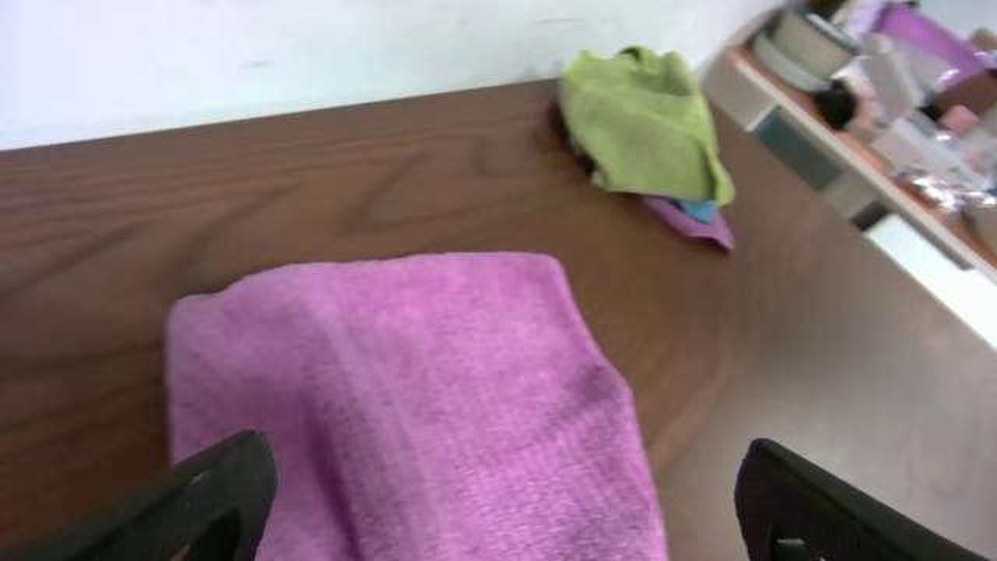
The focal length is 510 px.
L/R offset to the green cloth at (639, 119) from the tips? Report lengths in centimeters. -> 12.2 cm to the right
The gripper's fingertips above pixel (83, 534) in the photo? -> Yes
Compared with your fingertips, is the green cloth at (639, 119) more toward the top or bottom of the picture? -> Top
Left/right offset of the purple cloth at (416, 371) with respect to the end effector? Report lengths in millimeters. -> 46 mm to the left
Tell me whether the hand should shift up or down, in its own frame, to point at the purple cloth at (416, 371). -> Down
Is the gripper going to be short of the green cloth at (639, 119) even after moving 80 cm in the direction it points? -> No
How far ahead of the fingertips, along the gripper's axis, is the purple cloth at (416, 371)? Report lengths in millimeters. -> 153 mm
